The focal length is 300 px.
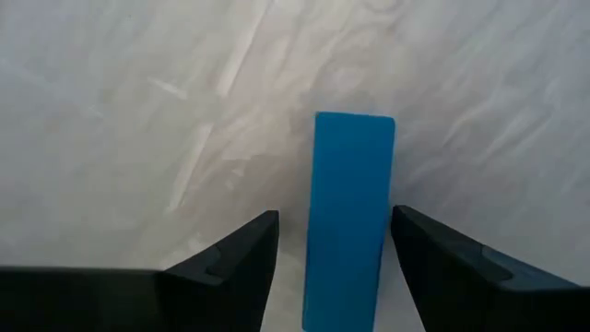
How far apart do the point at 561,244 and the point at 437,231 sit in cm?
5.3

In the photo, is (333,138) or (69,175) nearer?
(333,138)

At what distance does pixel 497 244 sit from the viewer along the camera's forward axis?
10.1cm

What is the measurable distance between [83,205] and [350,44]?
4.58 inches

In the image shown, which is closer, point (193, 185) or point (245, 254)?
point (245, 254)

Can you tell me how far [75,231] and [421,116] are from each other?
138 millimetres

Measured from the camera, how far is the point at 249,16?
0.10 metres

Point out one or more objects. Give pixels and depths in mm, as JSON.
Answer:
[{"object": "blue block", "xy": [350, 212], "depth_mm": 93}]

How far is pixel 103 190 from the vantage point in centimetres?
11.4

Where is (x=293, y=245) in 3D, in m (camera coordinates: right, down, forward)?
(-0.001, 0.028, 0.109)

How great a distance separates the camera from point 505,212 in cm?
9.9

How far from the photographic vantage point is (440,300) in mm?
74

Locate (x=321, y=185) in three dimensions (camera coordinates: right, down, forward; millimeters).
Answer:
(7, 5, 93)

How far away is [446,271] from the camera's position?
71mm

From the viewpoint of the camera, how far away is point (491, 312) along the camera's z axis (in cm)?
5.7

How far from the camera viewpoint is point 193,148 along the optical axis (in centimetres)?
10.7

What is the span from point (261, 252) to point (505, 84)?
0.09 meters

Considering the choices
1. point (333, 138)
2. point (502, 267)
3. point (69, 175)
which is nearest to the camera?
point (502, 267)
